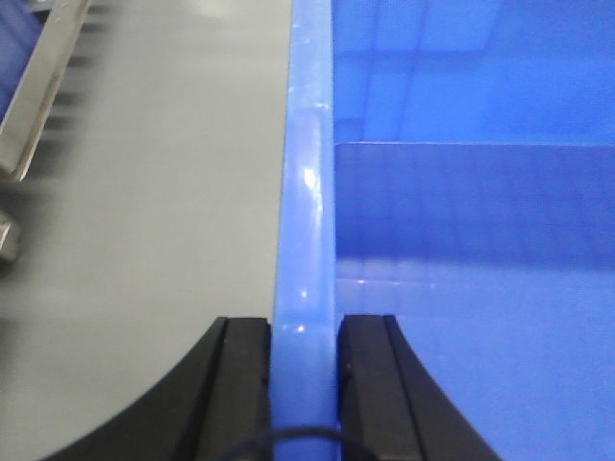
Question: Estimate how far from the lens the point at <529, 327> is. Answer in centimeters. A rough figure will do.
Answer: approximately 28 cm

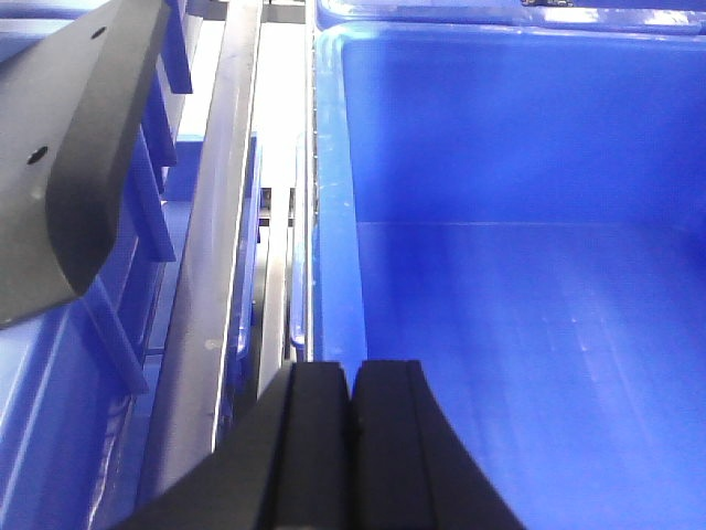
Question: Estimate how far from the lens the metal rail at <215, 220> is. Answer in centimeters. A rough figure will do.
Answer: approximately 39 cm

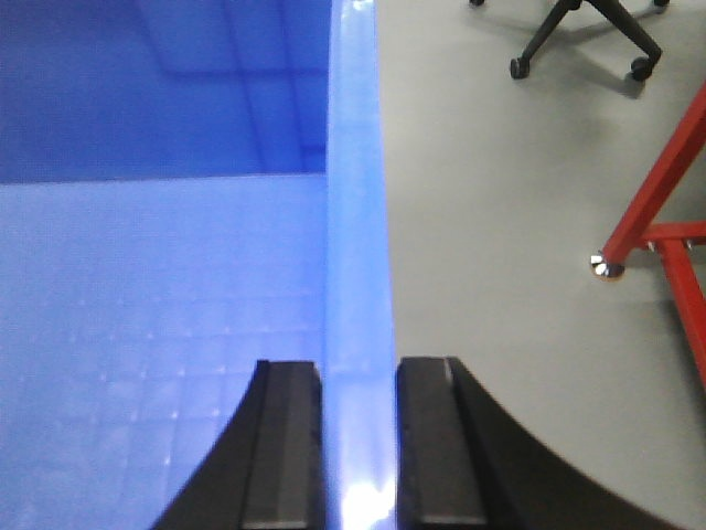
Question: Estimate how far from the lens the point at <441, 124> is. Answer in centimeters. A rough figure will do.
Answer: approximately 177 cm

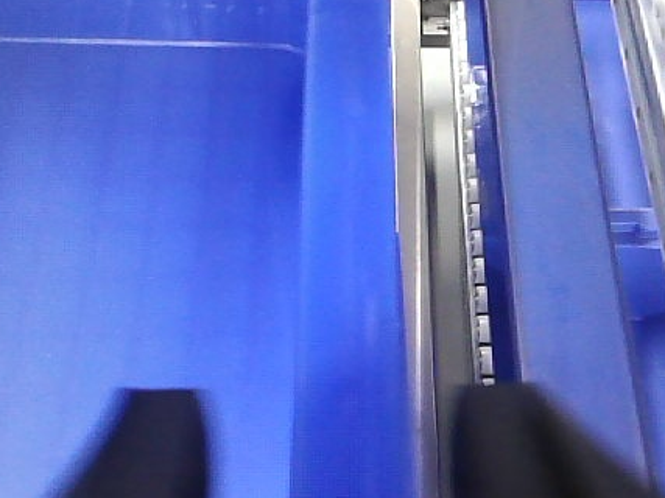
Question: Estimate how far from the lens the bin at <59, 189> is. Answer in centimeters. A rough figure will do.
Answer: approximately 31 cm

